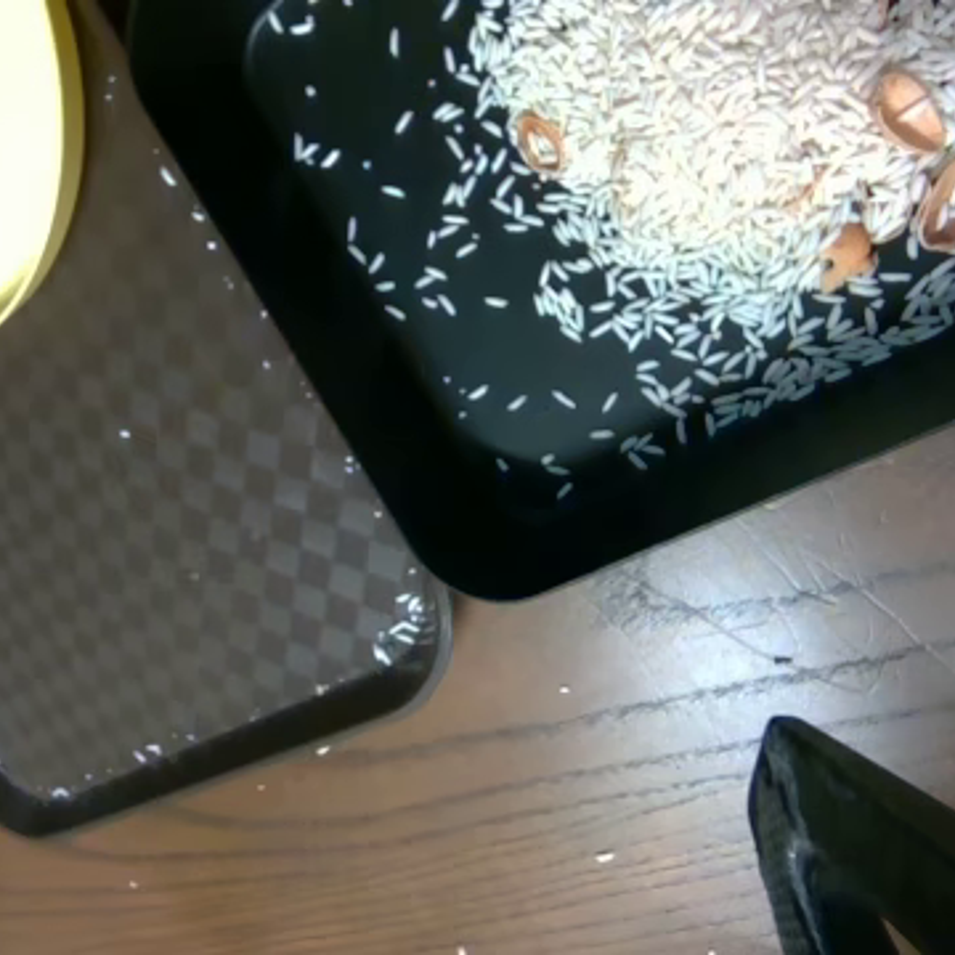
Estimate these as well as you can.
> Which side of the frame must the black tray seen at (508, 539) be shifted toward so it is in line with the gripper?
Left
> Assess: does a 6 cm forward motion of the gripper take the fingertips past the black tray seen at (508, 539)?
No
